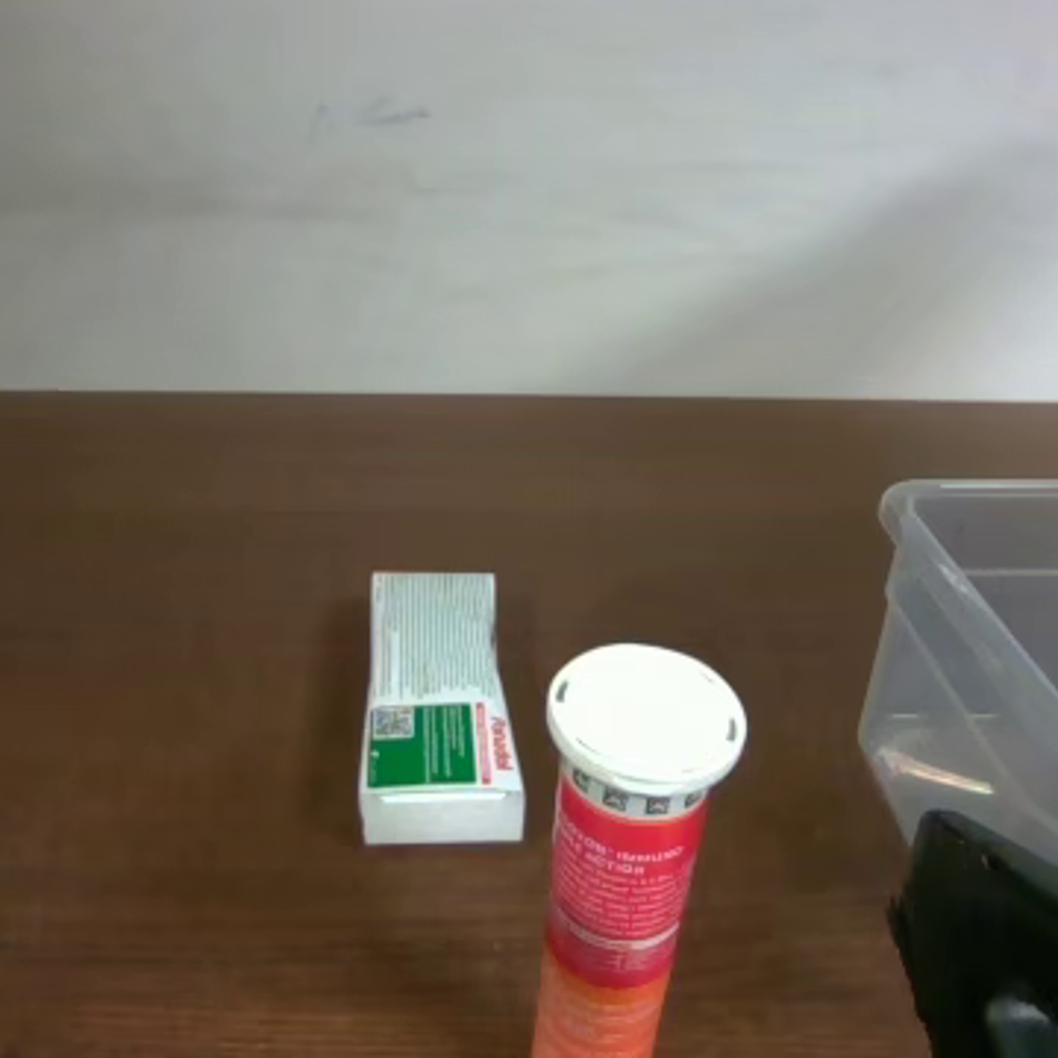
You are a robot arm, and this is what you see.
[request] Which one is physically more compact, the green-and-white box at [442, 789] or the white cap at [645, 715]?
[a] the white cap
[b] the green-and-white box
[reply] [a] the white cap
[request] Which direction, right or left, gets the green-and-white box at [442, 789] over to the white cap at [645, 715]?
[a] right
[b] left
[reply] [a] right
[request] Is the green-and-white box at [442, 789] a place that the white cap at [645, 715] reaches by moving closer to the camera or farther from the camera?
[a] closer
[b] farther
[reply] [b] farther
